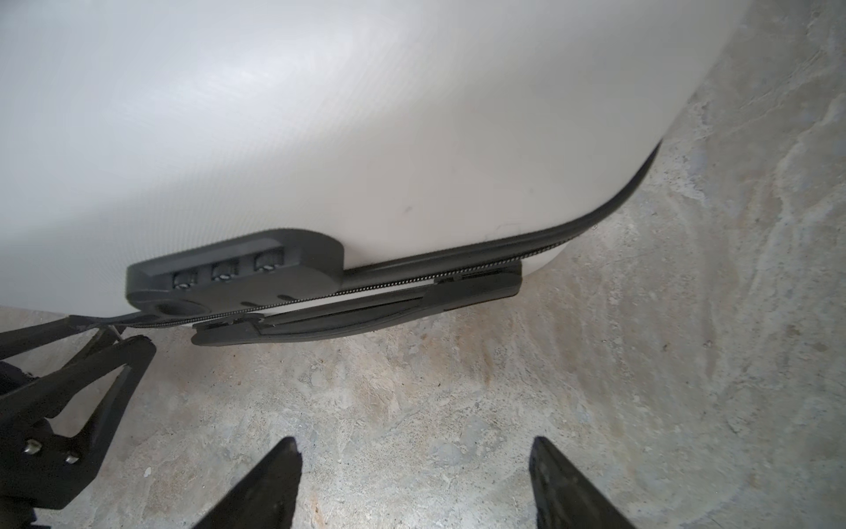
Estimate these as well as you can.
> If the hand keeps moving straight where it points, how far until the fingertips are level with the combination lock at (239, 274), in inches?
1.0
> In the image, to point at the combination lock at (239, 274), up or down for the end effector?
up
> The gripper needs to line up with the combination lock at (239, 274); what side-to-side move does that take, in inches? Count right as positive.
-2.1
